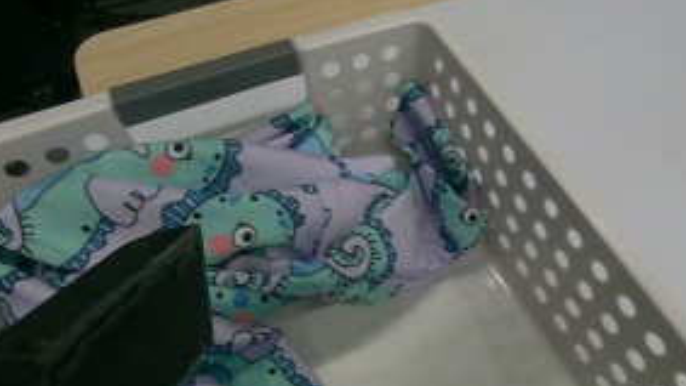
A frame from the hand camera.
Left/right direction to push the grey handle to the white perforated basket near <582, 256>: right.
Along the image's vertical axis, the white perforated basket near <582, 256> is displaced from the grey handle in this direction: down.
